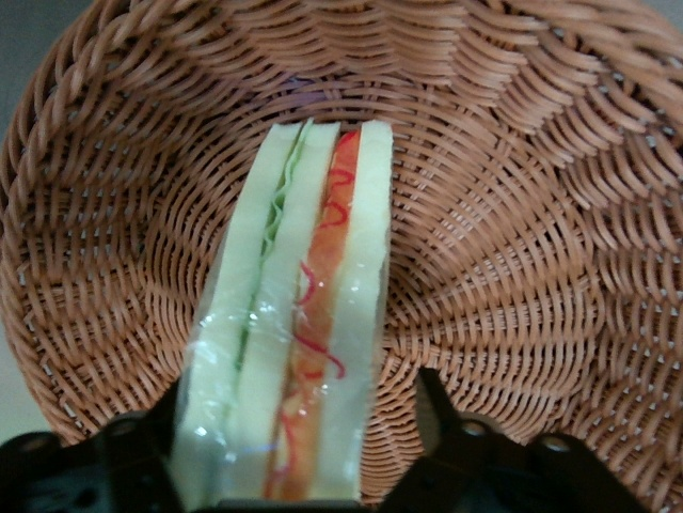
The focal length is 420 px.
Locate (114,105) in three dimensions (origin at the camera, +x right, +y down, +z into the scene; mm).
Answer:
(-83, -56, 148)

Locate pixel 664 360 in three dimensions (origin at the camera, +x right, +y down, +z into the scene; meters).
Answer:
(0.117, 0.036, 0.150)

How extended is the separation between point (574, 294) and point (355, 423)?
0.111 metres

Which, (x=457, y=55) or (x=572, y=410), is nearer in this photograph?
(x=457, y=55)

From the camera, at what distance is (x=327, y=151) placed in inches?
5.49

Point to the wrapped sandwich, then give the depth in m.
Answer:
(294, 353), 0.111 m

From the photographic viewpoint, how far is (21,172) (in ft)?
0.489

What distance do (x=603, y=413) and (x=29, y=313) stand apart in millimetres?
250

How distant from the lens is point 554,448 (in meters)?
0.097

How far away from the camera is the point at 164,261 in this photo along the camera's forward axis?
7.93 inches

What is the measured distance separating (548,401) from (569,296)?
0.053 meters

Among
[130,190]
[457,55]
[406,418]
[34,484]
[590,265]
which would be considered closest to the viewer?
[34,484]

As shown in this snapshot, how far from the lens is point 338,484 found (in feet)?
0.348

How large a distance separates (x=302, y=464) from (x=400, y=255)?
95 mm

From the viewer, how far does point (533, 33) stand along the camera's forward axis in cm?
11.6

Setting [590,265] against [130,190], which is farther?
[130,190]

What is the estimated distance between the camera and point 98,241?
18.8 centimetres

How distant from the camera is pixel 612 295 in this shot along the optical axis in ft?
0.534
